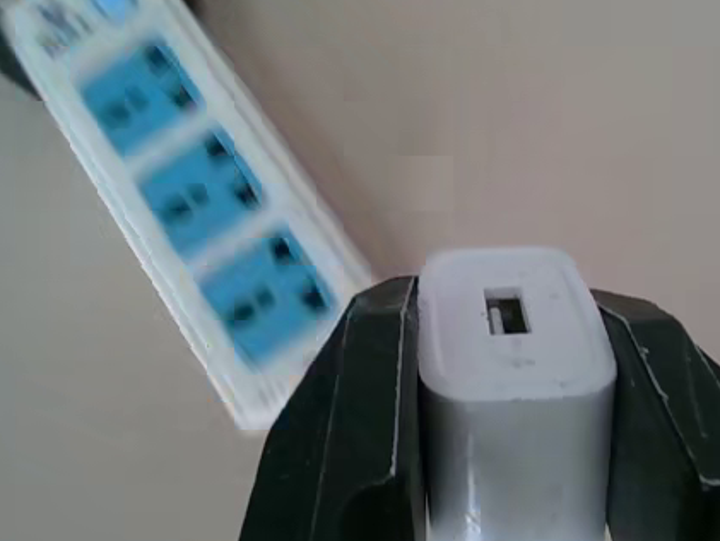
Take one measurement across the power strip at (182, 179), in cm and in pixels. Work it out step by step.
Physical size: about 5.6 cm
Opposite edges: (116, 219), (270, 127)
Apparent size = sqrt((270 - 116)^2 + (219 - 127)^2) = 179 px
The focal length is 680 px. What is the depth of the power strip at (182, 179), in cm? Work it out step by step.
Depth = focal length * physical size / apparent size = 680 * 5.6 / 179 = 21.3 cm
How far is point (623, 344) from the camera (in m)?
0.080
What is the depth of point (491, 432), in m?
0.074
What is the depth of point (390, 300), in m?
0.087
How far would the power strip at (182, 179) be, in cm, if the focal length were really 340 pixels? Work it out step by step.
Depth = focal length * physical size / apparent size = 340 * 5.6 / 179 = 10.6 cm
